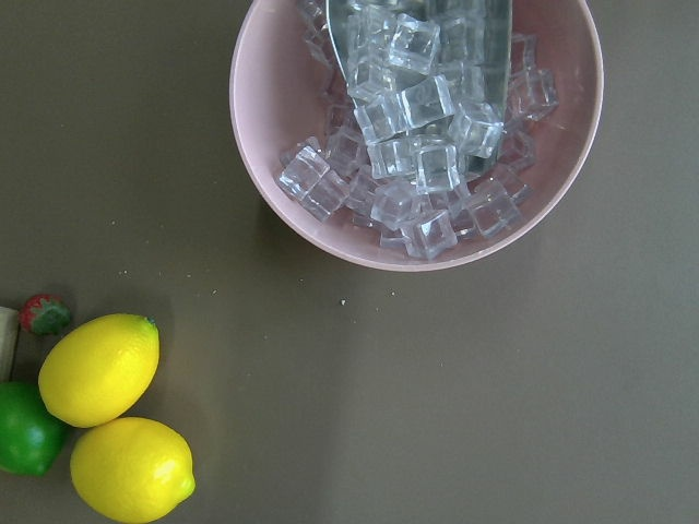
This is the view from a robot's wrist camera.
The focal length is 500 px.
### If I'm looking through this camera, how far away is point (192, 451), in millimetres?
Somewhere near 386mm.

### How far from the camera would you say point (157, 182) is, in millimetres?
390mm from the camera.

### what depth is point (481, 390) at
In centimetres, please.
Looks like 36.0cm.

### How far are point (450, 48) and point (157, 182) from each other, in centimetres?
Somewhere around 24.0cm.

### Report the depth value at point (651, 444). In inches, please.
13.6in, roughly.

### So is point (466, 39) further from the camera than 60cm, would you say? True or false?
false

